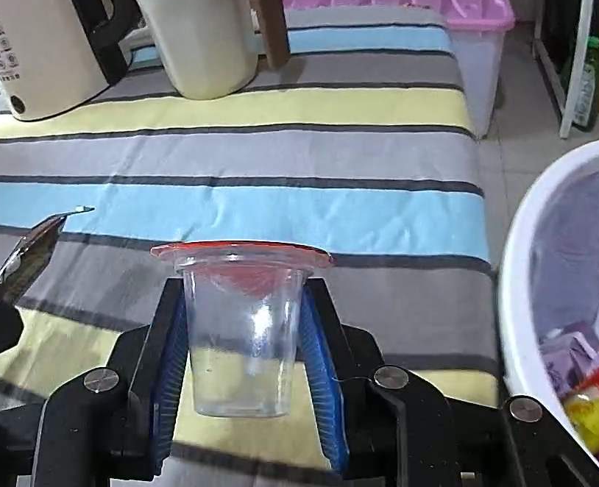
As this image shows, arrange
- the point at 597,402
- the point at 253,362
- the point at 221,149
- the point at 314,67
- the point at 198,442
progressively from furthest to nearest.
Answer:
the point at 314,67, the point at 221,149, the point at 597,402, the point at 198,442, the point at 253,362

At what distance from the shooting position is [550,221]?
0.229 m

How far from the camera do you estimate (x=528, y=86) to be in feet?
3.625

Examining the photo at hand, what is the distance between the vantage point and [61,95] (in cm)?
35.0

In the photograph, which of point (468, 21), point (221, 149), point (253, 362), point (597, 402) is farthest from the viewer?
point (468, 21)

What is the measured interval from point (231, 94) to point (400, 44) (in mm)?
148

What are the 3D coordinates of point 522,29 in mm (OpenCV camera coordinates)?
(717, -626, 1167)

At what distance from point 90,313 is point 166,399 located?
15.6 cm

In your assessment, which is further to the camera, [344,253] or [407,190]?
[407,190]

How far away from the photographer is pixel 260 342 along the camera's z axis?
4.16 inches

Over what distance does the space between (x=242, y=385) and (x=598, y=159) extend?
0.245 meters

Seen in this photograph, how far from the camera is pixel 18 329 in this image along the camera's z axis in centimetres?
13.9

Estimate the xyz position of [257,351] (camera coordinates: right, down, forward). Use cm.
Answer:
(-0.9, 2.6, 10.6)

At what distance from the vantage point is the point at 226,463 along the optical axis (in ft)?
0.533

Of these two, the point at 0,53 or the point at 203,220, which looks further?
the point at 0,53

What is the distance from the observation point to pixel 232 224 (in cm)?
24.3

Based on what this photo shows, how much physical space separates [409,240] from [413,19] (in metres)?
0.259

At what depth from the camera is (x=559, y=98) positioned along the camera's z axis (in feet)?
3.197

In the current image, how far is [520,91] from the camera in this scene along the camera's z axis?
43.32 inches

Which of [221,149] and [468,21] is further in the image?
[468,21]

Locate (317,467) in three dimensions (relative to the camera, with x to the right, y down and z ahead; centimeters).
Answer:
(0.9, 8.6, 15.8)

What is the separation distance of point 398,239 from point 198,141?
15.5 cm

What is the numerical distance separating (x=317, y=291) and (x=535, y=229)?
0.495 feet
